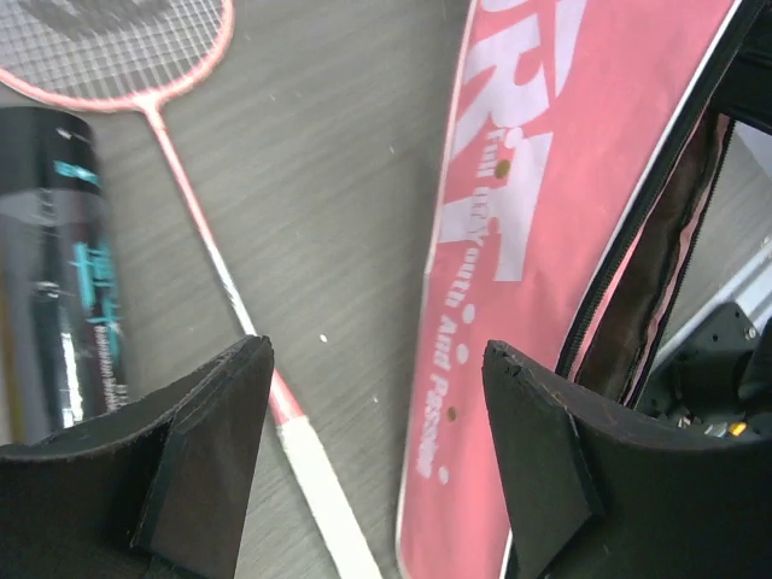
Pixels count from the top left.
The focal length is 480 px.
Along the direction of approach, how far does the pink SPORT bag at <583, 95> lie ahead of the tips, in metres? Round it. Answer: That'd be 0.14 m.
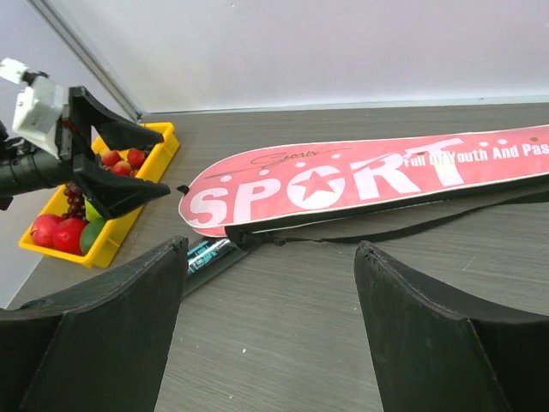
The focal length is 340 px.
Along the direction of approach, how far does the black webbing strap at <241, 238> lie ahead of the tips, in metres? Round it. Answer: That'd be 0.23 m.
